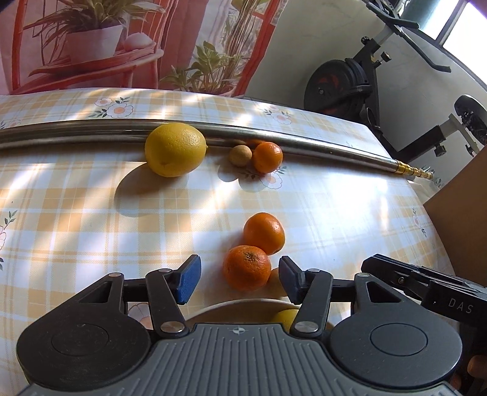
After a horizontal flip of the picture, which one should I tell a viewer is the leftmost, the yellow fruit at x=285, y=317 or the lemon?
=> the yellow fruit
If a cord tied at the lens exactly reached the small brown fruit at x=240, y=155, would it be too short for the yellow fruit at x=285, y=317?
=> no
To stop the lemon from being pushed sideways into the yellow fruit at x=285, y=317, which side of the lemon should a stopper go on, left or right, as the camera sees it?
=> right
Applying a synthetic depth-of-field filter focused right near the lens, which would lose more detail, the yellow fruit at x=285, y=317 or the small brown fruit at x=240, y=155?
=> the small brown fruit
